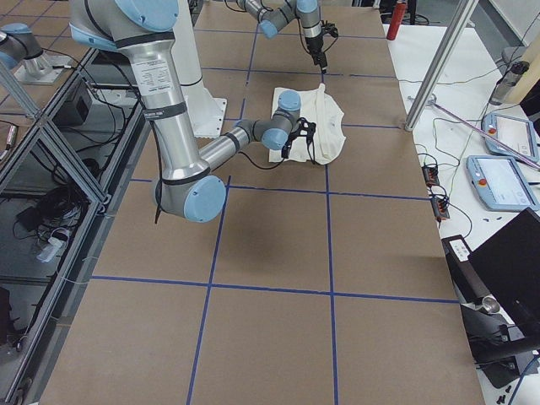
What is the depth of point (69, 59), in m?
1.775
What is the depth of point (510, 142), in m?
1.488
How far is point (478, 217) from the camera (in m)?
1.291
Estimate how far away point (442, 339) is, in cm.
92.5
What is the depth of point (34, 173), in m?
2.197
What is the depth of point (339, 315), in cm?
96.4
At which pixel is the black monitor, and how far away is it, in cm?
(504, 271), 88.3 cm
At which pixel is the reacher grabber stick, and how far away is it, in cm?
(433, 101), 169.2 cm
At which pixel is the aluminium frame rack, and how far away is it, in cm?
(80, 129), 245.2 cm
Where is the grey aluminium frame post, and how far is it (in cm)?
(436, 72), 118.5 cm
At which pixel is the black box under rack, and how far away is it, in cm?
(73, 111), 241.4 cm
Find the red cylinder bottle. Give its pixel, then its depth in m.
(399, 13), 1.962 m
